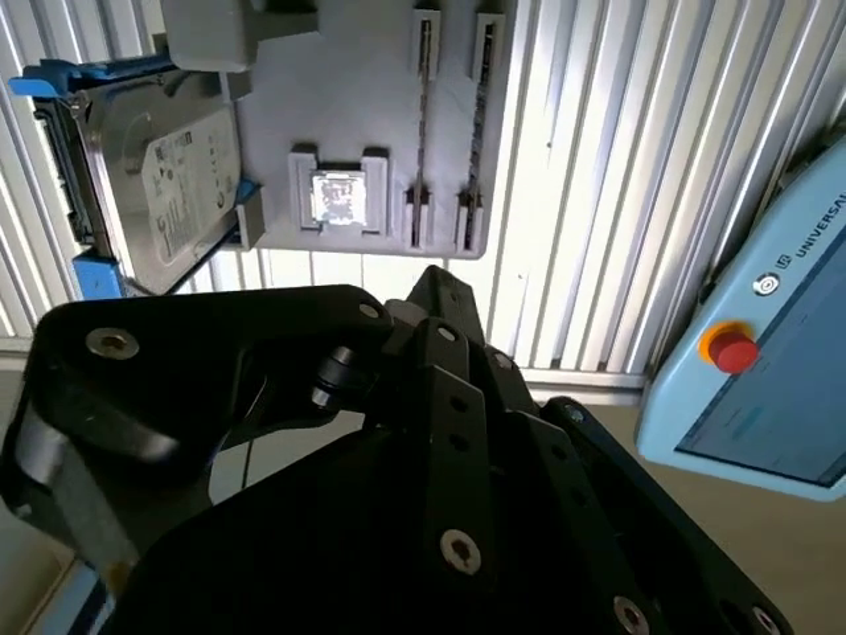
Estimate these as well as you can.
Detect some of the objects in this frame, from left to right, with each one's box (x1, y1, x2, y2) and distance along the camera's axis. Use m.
1. silver hard drive: [65, 70, 241, 294]; 0.249 m
2. square metallic chip: [312, 171, 367, 228]; 0.349 m

